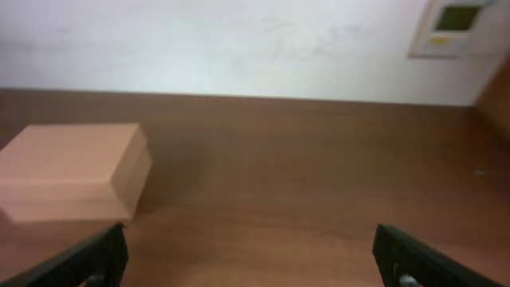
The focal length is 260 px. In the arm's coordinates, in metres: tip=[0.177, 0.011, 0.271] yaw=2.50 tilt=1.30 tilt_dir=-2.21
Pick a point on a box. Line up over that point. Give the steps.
Box: at (75, 167)
Where the gripper would land: below the picture
Error right in the picture ~ -0.262 m
Error up in the picture ~ 0.212 m
Picture right, in the arm's axes = (cos(yaw), sin(yaw)) = (cos(2.50), sin(2.50)) = (-0.801, 0.598)
Picture up, in the arm's axes = (-sin(yaw), cos(yaw)) = (-0.598, -0.801)
Move = error right * picture right + error up * picture up = -0.262 * (-0.801, 0.598) + 0.212 * (-0.598, -0.801) = (0.083, -0.326) m
Goal = tip + move = (0.177, 0.011) + (0.083, -0.326) = (0.260, -0.315) m
Distance to move = sqrt(0.083**2 + (-0.326)**2) = 0.336 m
Already lined up (within 0.02 m)? 0.336 >= 0.02, so no
